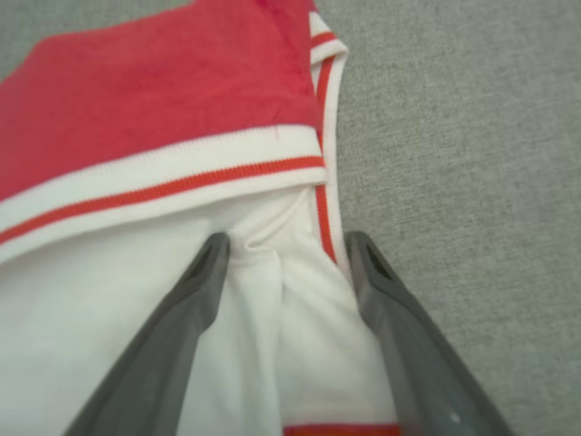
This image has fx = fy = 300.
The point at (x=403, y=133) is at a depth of 10cm.
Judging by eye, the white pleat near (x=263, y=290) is 9cm from the camera.
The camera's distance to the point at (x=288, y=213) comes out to 10cm.
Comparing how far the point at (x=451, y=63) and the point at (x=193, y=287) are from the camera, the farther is the point at (x=451, y=63).
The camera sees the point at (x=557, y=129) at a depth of 10cm.
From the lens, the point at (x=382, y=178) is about 10cm away.
